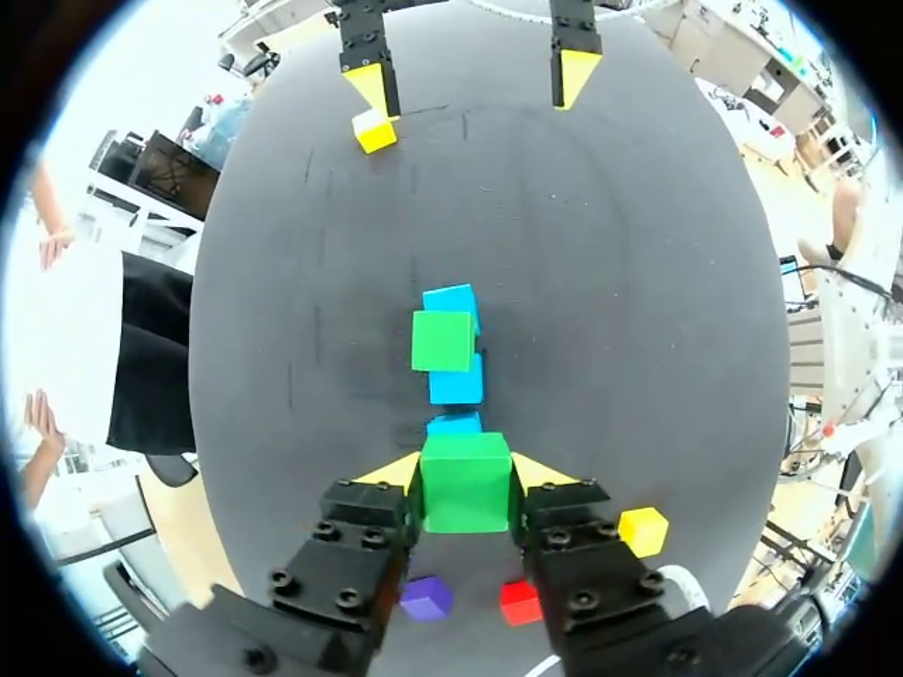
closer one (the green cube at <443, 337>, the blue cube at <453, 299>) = The green cube.
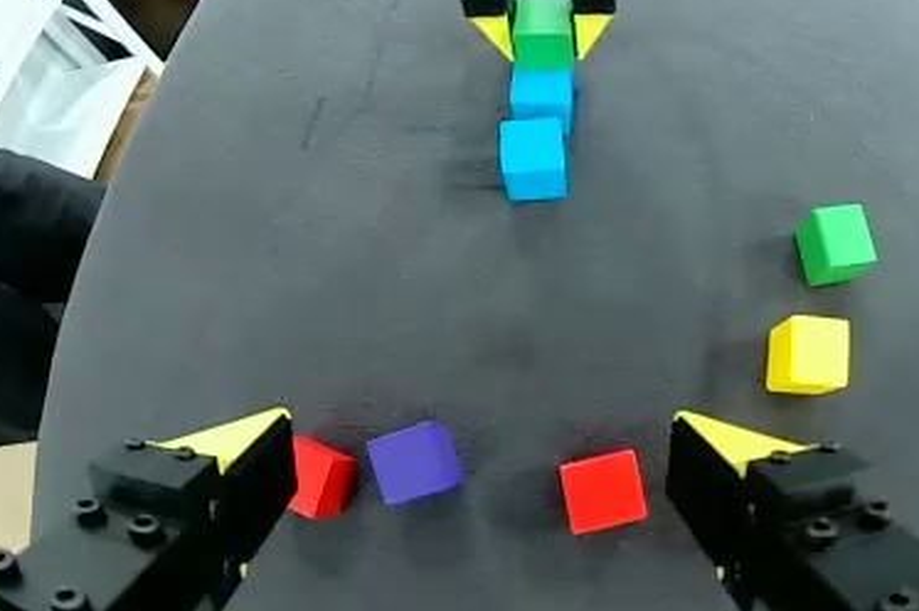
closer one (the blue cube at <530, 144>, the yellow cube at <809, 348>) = The yellow cube.
